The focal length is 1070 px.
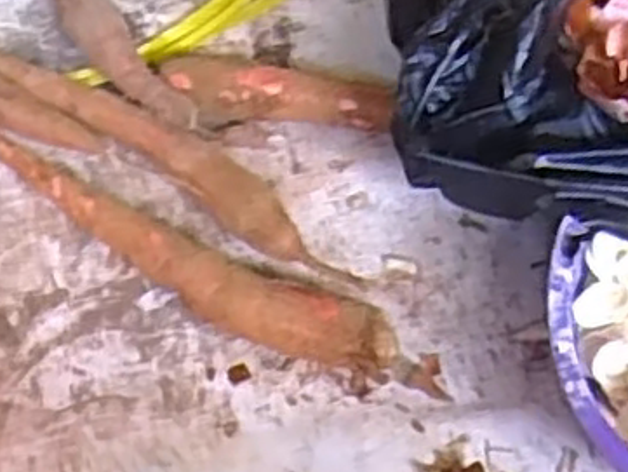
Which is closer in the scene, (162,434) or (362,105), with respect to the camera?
(162,434)

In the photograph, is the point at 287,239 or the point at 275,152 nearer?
the point at 287,239

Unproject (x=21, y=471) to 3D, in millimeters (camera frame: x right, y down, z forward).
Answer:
(-145, 117, 531)

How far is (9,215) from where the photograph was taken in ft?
1.997

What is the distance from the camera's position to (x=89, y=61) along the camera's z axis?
653 millimetres

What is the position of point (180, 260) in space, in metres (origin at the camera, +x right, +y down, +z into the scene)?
(-0.071, 0.013, 0.568)

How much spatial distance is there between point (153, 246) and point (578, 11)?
0.280 metres

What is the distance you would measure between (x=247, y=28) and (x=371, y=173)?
0.139 m

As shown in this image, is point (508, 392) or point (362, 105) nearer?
point (508, 392)

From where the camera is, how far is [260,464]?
1.780 ft

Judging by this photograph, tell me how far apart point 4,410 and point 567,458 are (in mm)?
287

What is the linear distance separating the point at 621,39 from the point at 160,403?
0.322m

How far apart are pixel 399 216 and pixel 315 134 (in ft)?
0.246

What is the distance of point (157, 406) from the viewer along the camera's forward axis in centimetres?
55.7

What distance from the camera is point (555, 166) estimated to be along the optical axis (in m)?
0.572

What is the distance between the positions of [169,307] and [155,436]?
0.248 feet

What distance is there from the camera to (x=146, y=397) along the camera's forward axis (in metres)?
0.559

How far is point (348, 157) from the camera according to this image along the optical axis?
0.649 m

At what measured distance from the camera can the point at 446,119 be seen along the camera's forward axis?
1.854ft

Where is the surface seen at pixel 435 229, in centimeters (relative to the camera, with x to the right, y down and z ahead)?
(7.0, -0.4, 62.8)

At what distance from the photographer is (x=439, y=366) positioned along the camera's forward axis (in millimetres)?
582
